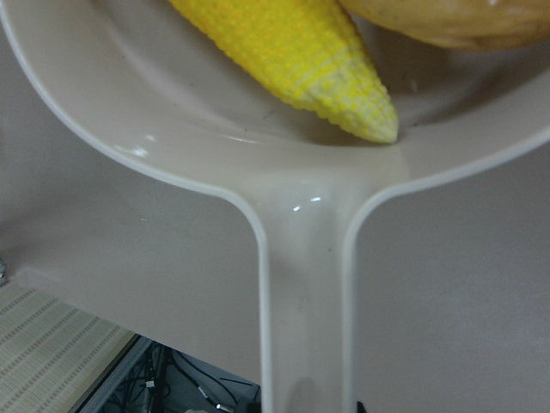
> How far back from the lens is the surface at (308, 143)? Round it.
16 centimetres
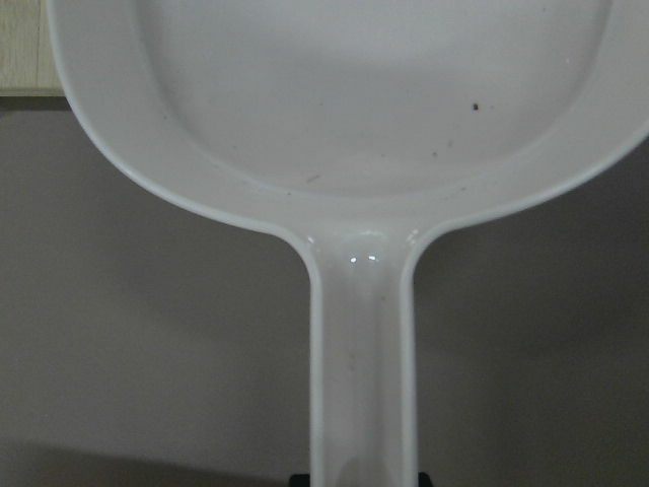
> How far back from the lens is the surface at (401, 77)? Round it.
20 centimetres
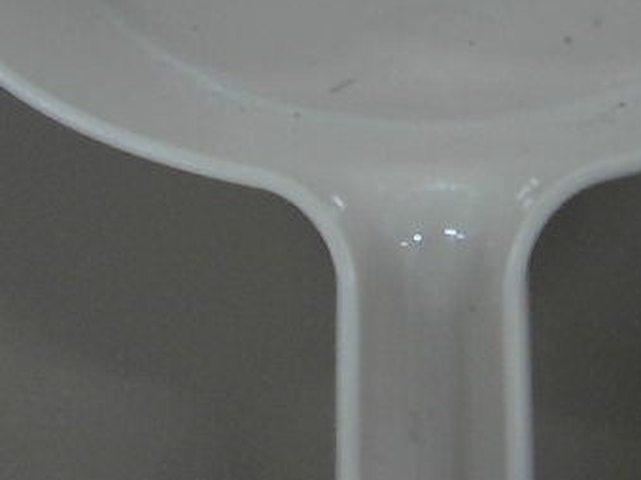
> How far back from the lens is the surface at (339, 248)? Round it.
15 centimetres
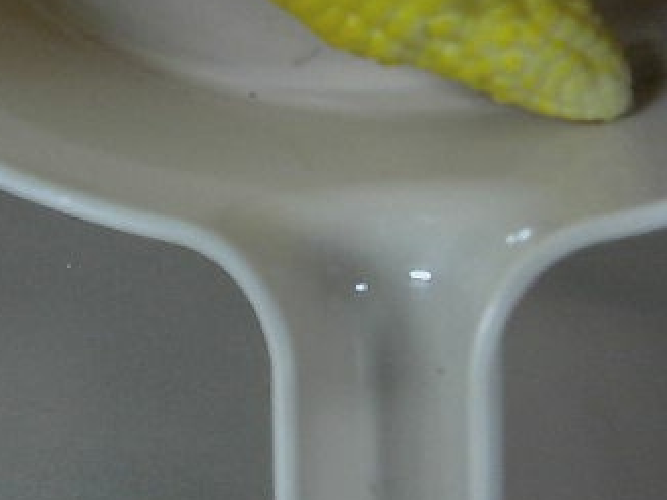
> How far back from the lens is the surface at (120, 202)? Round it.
14 centimetres
